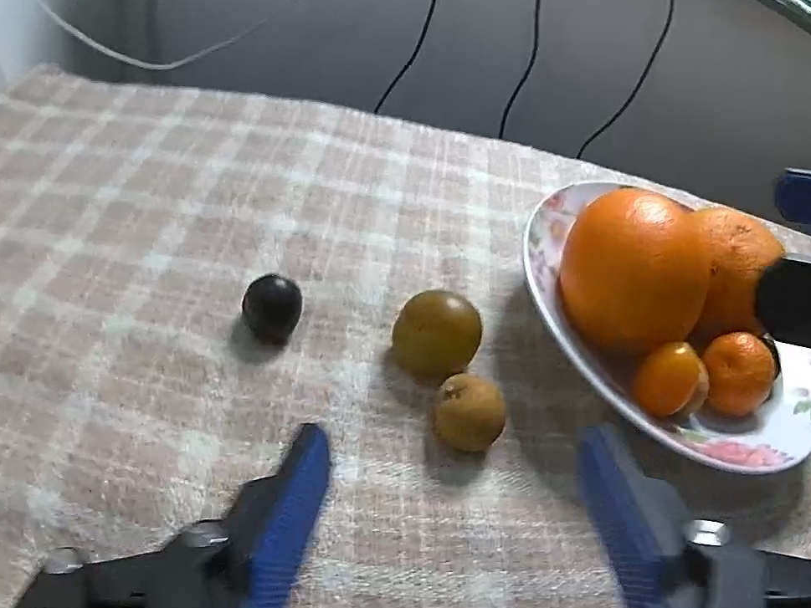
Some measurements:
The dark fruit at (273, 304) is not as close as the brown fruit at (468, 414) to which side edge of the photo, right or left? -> right
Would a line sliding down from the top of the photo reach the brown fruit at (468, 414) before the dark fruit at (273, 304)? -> no
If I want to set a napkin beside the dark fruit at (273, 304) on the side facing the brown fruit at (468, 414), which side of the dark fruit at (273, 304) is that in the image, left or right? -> right
